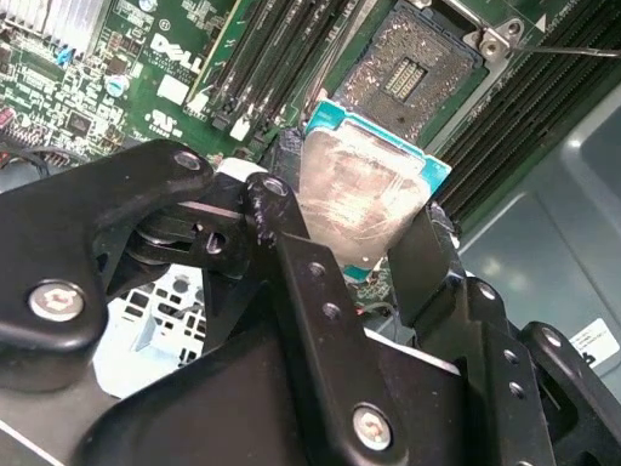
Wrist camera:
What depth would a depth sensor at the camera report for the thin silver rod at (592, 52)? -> 17.5 cm.
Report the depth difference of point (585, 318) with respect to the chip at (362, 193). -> 5.0 cm.
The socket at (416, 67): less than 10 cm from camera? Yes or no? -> No.
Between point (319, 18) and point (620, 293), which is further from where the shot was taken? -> Point (319, 18).
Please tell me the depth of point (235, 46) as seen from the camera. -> 22.4 cm.
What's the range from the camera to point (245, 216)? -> 10.7 cm.
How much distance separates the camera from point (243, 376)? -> 6.8 cm.
